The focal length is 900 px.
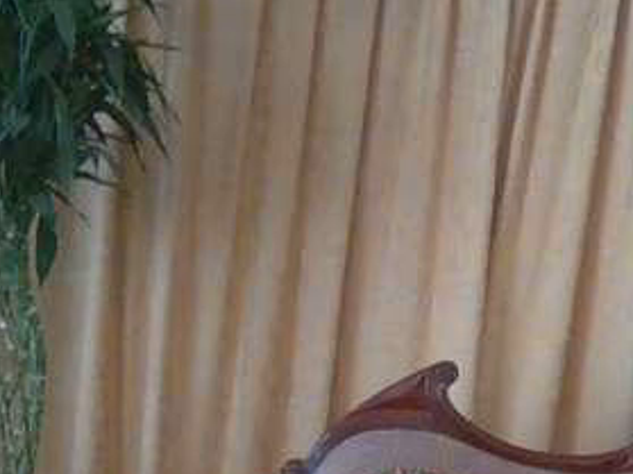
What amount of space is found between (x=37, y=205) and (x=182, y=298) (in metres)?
0.70

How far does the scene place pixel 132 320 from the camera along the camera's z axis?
2.64 meters

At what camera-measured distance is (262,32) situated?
2.67 m

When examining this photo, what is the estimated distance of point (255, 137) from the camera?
8.681ft

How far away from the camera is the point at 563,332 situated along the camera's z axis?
2.46 meters

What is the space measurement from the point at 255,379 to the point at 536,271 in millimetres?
866

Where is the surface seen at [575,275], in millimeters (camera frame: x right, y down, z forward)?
(730, 106, 2477)

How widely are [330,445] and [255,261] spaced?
77.8 centimetres

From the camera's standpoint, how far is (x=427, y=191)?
2.57m

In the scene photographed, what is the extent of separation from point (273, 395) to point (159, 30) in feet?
3.52

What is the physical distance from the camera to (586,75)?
2533mm

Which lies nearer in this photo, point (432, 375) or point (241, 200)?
point (432, 375)

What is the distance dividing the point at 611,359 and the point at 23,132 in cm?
159.5

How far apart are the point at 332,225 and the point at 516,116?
60.3cm

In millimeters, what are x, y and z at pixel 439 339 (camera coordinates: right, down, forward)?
(349, 290, 2518)

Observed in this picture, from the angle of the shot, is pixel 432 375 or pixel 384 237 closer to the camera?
pixel 432 375

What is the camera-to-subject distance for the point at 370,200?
2.59 m

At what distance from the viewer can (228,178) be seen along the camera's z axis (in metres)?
2.65

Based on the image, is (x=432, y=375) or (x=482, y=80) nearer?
(x=432, y=375)

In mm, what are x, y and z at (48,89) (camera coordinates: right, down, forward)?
(-542, -294, 1970)

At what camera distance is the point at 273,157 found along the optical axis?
2.63 metres
